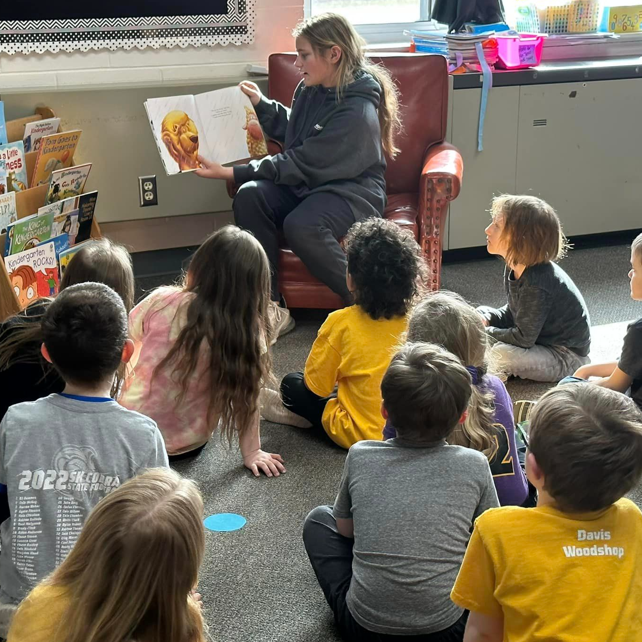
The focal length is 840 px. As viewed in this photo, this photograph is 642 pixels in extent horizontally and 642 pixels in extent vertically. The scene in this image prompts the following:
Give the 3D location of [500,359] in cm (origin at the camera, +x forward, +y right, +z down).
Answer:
(269, 58, 13)

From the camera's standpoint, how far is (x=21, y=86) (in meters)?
3.42

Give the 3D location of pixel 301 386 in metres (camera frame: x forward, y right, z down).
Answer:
(2.52, -0.06, 0.20)

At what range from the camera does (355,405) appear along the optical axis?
2314mm

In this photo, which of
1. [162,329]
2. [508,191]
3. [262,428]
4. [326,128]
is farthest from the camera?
[508,191]

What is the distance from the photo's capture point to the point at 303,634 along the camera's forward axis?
5.63 ft

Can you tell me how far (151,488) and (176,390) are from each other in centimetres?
119

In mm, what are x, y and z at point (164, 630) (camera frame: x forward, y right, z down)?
(1003, -188, 371)

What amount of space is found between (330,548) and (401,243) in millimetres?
889

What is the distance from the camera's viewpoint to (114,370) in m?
1.55

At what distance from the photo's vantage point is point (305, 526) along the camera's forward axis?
5.89 ft

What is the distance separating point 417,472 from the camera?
4.83ft

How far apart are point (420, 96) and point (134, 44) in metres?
1.24

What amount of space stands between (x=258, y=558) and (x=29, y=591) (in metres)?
0.61

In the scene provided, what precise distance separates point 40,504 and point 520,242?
69.8 inches

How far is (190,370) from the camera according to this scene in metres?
2.17

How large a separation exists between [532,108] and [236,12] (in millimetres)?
1424

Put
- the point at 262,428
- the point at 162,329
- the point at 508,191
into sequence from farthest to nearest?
1. the point at 508,191
2. the point at 262,428
3. the point at 162,329

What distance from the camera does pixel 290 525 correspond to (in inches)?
82.0

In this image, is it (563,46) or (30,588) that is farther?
(563,46)

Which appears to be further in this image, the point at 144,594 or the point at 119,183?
the point at 119,183

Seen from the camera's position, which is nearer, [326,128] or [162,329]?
[162,329]

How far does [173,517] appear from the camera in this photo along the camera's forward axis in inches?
39.6
